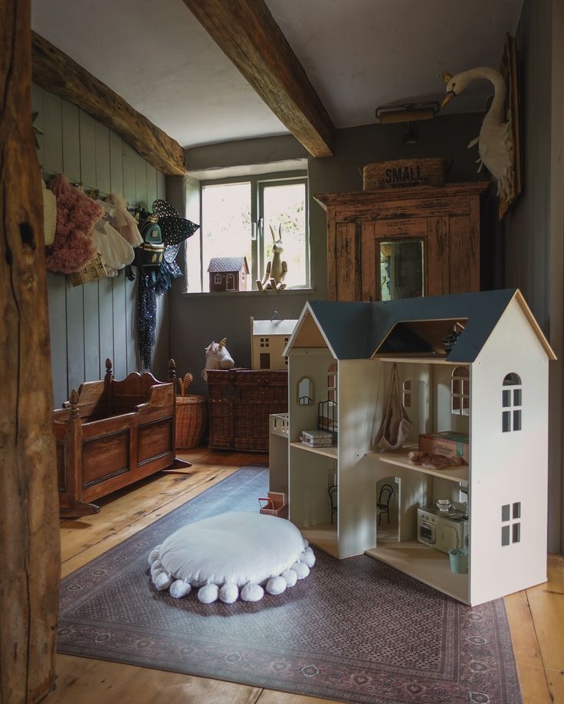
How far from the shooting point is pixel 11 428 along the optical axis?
1545 mm

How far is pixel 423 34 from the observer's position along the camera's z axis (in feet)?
10.9

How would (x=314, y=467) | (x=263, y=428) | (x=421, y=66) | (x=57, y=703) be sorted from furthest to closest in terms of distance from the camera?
1. (x=263, y=428)
2. (x=421, y=66)
3. (x=314, y=467)
4. (x=57, y=703)

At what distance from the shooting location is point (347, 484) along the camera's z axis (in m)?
2.59

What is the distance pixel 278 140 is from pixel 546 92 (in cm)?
290

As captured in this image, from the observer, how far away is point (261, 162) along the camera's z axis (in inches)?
201

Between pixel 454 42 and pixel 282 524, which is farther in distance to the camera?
pixel 454 42

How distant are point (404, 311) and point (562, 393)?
0.84 meters

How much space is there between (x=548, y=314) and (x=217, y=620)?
1.95 m

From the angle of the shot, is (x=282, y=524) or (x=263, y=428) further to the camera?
(x=263, y=428)

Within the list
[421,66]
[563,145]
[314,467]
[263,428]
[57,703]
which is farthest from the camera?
[263,428]

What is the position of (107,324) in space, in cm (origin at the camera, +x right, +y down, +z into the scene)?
(-143, -23, 454)

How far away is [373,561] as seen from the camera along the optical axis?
101 inches

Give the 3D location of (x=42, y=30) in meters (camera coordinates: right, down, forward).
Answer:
(-1.44, -1.93, 3.31)

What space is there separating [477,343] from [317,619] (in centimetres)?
119

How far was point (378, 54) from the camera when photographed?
3.55 m

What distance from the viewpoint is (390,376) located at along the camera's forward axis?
2.71m

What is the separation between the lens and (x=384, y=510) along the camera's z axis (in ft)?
9.93

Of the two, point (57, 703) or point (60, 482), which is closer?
point (57, 703)

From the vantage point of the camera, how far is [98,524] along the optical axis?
3.10m

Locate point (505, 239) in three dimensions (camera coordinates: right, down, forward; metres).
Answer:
(1.50, -0.76, 3.72)

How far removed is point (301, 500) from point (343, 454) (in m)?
0.51

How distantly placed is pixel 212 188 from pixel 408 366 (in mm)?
3509
